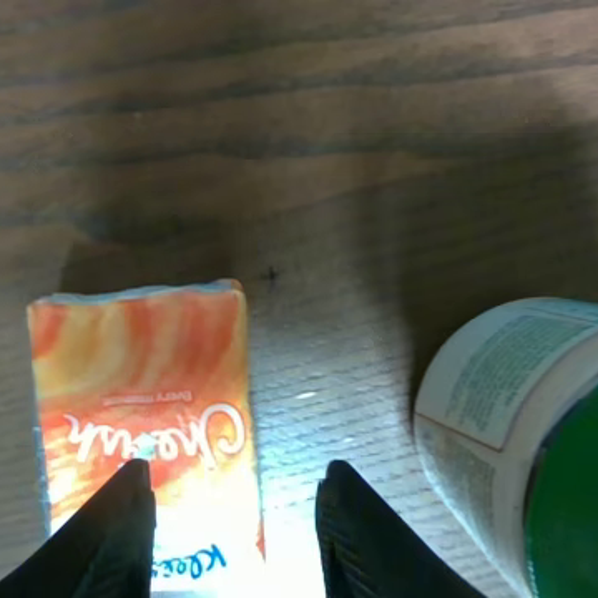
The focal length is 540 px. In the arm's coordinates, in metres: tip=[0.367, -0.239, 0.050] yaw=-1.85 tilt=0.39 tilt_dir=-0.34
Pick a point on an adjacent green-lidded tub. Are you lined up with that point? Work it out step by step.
Adjacent green-lidded tub: at (593, 449)
Going straight down, the gripper lands at: (224, 438)
Error right in the picture ≈ 0.055 m
Error up in the picture ≈ 0.013 m (as if seen from straight overhead; perspective puts the point's pixel below the landing spot)
Picture right, in the arm's axes = (cos(yaw), sin(yaw)) = (cos(-1.85), sin(-1.85)) = (-0.276, -0.961)
Picture up, in the arm's axes = (-sin(yaw), cos(yaw)) = (0.961, -0.276)
Move = error right × picture right + error up × picture up = 0.055 × (-0.276, -0.961) + 0.013 × (0.961, -0.276) = (-0.003, -0.056) m
Goal = tip + move = (0.367, -0.239) + (-0.003, -0.056) = (0.364, -0.295) m
Distance to move = √((-0.003)² + (-0.056)²) = 0.056 m
Lined up (within 0.02 m)? 0.056 ≥ 0.02, so no
